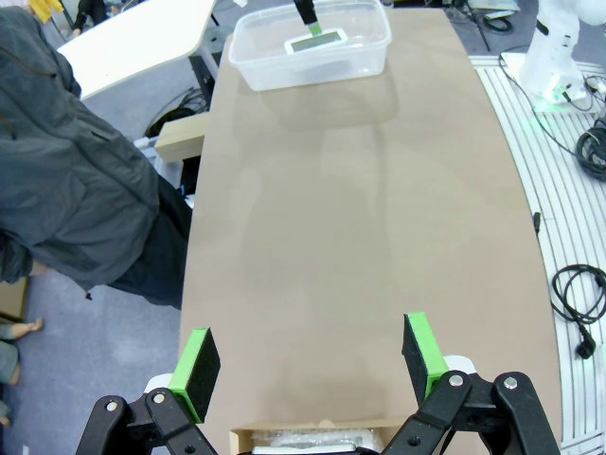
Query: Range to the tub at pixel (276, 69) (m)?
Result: ~0.638 m
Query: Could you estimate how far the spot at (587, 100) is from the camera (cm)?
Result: ~68.5 cm
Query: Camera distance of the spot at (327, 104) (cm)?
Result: ~66.0 cm
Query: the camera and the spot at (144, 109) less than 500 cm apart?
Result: yes
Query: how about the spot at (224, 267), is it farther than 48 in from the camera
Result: no
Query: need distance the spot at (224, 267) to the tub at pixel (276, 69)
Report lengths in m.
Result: ~0.401 m
